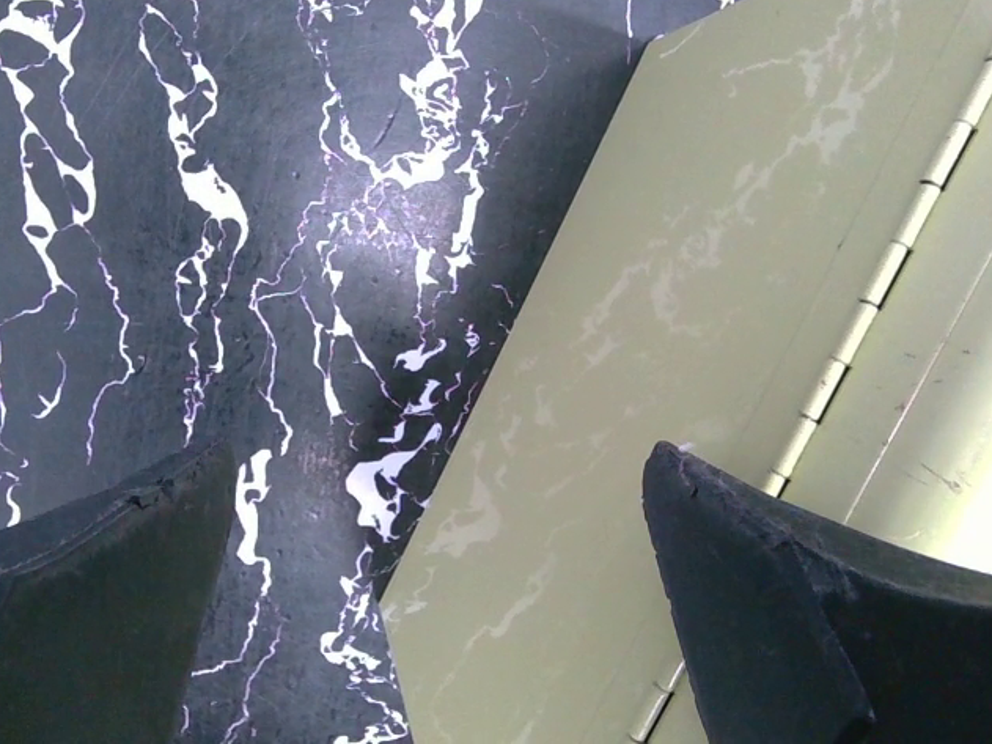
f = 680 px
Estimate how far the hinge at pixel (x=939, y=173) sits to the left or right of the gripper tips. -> Right 3.7 in.
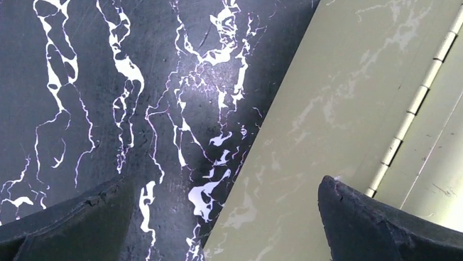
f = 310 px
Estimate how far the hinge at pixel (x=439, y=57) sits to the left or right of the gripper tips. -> Right 3.6 in.
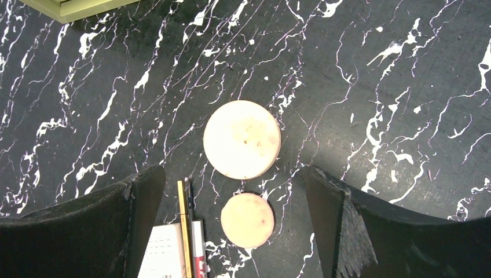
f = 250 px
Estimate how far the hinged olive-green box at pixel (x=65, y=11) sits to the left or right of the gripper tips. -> Left 9.4 in.
